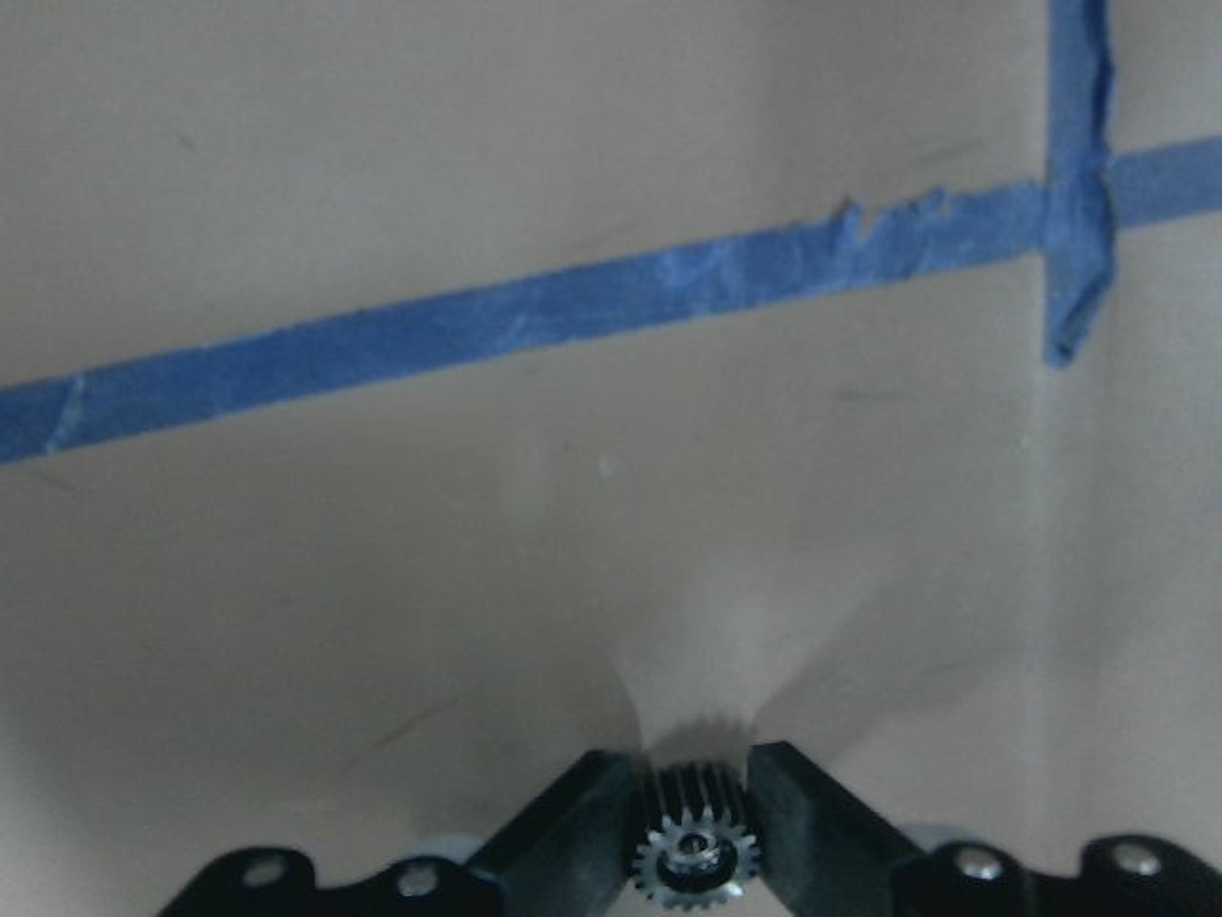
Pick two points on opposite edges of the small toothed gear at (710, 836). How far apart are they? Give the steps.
True size ≈ 1.8 cm
Endpoints: (642, 836), (755, 836)
Size in pixels = 755 - 642 = 113 px
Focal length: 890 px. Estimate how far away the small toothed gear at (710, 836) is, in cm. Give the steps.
Distance from the camera = focal length × true size / size in pixels = 890 × 1.8 / 113 = 14.2 cm
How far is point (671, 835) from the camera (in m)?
0.141
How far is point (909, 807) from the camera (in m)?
0.159
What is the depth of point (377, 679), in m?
0.140
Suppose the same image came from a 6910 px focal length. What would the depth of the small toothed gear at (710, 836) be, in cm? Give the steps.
Distance from the camera = focal length × true size / size in pixels = 6910 × 1.8 / 113 = 110.1 cm
